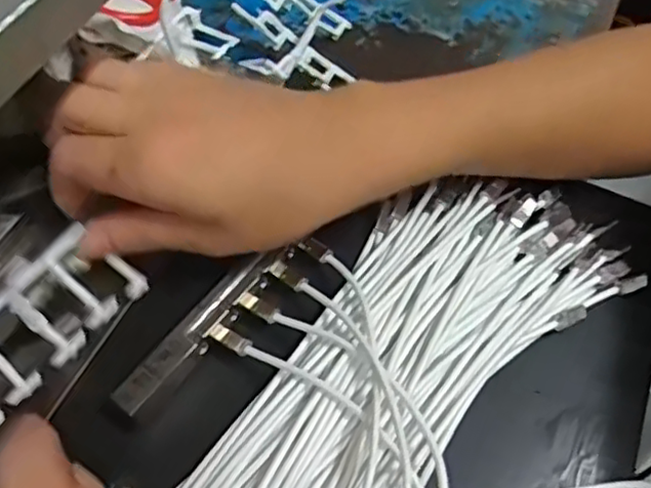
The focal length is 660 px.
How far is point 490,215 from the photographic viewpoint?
0.36 metres

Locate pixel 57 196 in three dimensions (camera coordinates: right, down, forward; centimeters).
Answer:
(-12.8, -2.3, 31.8)

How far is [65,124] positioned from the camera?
0.30m

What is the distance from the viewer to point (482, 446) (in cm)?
30.5

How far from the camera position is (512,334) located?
332mm

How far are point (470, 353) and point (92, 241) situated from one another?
187 millimetres

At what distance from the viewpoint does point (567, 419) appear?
0.32 m

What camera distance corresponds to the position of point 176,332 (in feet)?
1.03

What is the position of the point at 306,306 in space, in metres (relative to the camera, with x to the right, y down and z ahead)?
(-0.010, 0.031, 0.333)

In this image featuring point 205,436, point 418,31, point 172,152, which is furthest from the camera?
point 418,31

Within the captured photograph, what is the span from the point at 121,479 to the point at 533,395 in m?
0.20

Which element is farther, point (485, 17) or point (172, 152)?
point (485, 17)

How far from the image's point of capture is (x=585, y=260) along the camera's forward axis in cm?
34.6

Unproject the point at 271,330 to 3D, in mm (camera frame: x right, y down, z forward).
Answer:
(-27, 43, 326)

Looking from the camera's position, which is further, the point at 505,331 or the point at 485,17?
the point at 485,17

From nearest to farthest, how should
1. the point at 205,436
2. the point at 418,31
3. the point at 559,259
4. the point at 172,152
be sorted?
the point at 172,152 → the point at 205,436 → the point at 559,259 → the point at 418,31

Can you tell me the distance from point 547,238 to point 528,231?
0.43 inches

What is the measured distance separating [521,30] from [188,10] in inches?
9.10

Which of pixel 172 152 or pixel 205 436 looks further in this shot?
pixel 205 436

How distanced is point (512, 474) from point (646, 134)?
196 mm

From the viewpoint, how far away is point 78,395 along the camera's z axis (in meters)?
0.30

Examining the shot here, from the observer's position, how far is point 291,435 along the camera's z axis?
11.48 inches

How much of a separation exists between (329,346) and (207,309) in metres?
0.06
